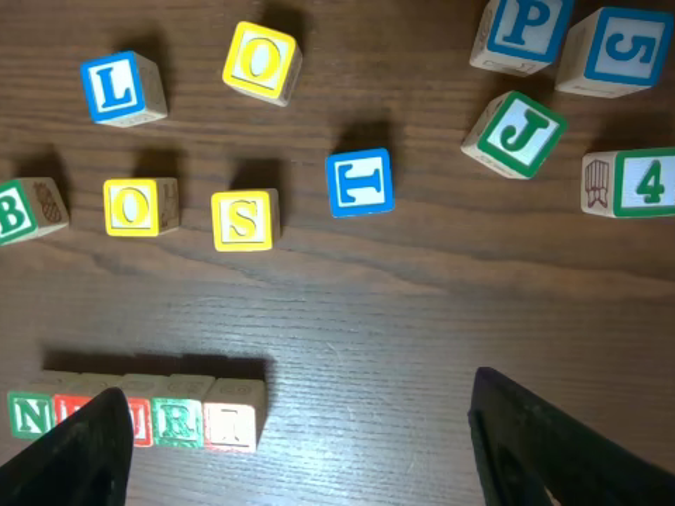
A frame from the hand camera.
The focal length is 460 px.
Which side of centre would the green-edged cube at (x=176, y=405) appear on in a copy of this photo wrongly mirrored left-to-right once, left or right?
right

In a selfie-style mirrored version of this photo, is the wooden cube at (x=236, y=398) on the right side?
yes

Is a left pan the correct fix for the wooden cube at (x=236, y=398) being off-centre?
yes

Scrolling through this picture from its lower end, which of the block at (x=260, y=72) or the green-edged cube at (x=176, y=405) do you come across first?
the green-edged cube

